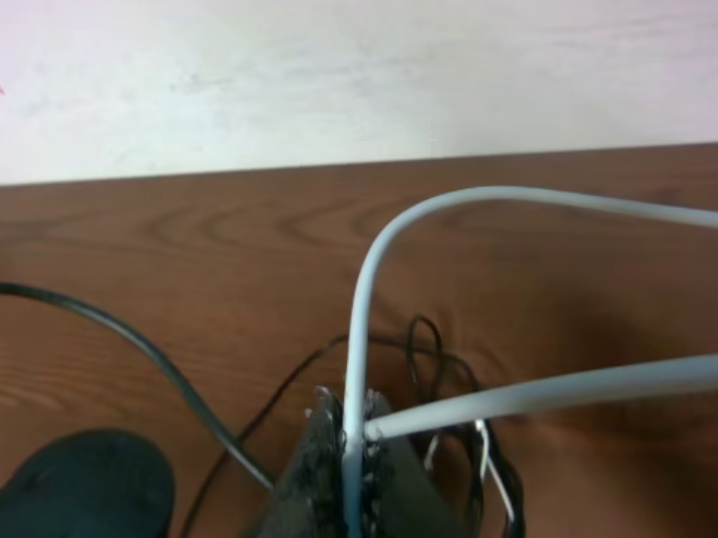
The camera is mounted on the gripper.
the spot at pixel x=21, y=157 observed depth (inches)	27.9
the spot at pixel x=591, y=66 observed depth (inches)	19.1
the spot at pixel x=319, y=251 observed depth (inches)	22.4
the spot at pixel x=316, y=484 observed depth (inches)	2.5
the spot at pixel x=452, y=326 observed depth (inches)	19.1
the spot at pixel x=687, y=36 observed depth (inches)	17.7
